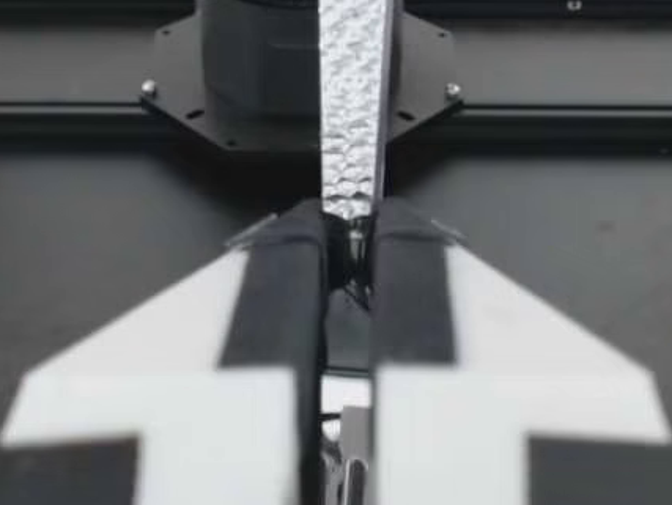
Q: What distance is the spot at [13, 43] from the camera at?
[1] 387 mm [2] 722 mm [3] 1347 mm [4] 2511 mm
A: 2
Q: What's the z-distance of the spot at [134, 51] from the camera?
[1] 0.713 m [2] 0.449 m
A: 1
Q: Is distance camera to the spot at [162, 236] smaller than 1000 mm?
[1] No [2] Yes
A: 2
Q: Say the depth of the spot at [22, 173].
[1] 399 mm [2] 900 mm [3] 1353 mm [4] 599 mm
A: 4
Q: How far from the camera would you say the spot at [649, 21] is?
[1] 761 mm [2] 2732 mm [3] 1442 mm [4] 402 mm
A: 1
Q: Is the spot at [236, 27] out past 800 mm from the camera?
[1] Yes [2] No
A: 2
